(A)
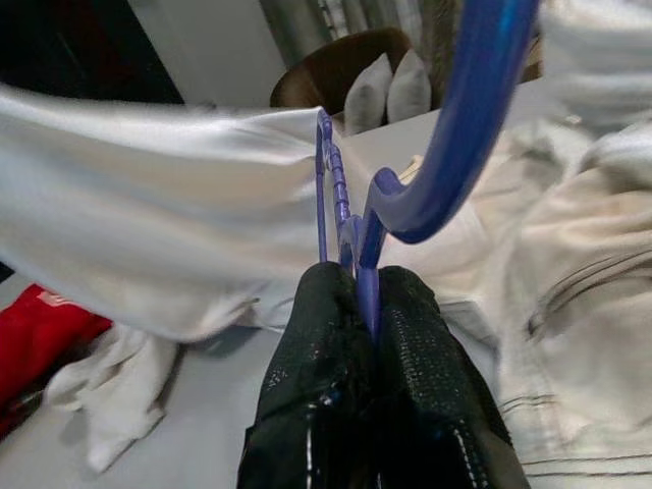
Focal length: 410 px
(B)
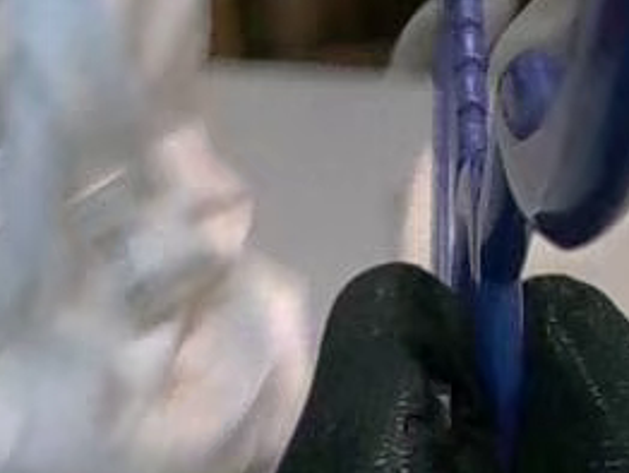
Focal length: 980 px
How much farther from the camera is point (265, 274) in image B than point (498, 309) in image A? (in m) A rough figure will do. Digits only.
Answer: 0.12
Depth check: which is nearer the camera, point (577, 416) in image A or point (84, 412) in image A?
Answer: point (577, 416) in image A
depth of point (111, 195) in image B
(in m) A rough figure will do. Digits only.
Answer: 0.29
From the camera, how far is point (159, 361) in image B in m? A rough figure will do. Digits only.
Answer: 0.30
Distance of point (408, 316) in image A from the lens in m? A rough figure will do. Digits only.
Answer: 0.07
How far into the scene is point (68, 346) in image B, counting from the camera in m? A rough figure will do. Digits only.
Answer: 0.29
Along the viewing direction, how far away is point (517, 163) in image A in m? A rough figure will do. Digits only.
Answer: 0.35
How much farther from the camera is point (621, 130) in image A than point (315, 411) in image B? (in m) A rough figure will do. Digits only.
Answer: 0.14
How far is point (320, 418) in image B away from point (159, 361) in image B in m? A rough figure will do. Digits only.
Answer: 0.24
